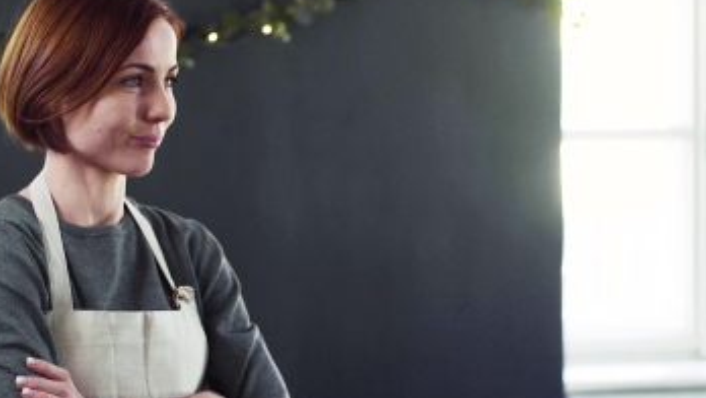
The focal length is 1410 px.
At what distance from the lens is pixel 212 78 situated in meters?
4.23

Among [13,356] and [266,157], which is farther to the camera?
[266,157]

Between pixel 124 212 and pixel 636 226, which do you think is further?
pixel 636 226

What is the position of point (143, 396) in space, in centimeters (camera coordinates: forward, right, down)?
(179, -27, 25)

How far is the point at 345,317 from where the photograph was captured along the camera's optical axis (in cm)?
434

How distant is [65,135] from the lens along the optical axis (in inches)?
69.0

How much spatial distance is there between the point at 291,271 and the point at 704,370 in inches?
58.9

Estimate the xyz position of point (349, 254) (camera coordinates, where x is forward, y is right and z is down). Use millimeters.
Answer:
(4341, -10, 171)

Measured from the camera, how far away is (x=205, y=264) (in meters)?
1.93

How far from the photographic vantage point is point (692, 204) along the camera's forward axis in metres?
4.98

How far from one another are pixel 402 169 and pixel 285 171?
370 mm

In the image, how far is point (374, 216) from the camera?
4.36 metres

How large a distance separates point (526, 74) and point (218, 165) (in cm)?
101

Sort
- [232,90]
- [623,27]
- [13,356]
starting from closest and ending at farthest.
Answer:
[13,356]
[232,90]
[623,27]

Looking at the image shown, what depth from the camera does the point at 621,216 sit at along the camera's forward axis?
5.00 meters

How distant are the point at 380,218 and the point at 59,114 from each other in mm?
2671

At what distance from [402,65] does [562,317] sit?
0.99m

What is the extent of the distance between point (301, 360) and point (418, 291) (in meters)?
0.42

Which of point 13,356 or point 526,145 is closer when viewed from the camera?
point 13,356

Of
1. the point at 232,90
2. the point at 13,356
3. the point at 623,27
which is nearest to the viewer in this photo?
the point at 13,356

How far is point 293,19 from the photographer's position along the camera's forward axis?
167 inches

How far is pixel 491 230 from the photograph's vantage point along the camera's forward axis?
4443mm

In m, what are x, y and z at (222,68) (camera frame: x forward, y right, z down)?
(4.23, -0.39, -0.39)
